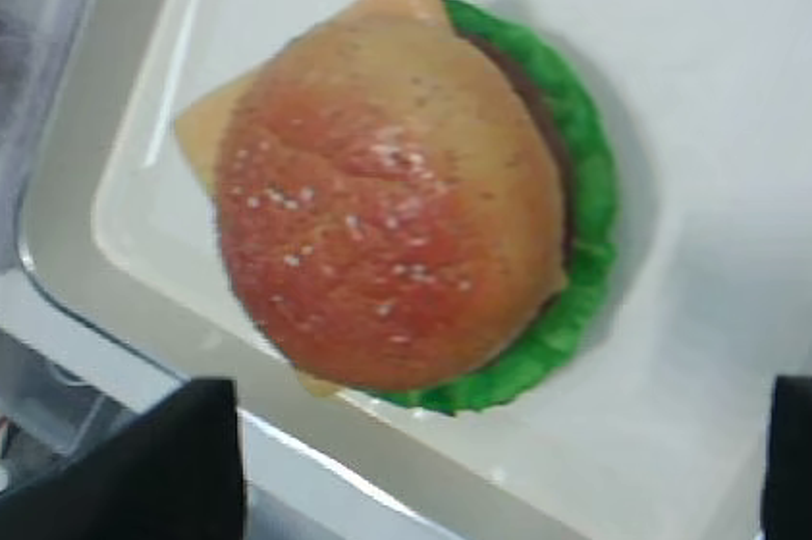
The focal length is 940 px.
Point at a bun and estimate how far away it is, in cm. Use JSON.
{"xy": [390, 188], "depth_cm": 20.9}
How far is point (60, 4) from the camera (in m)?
0.323
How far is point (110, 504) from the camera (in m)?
0.087
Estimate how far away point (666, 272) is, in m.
0.281
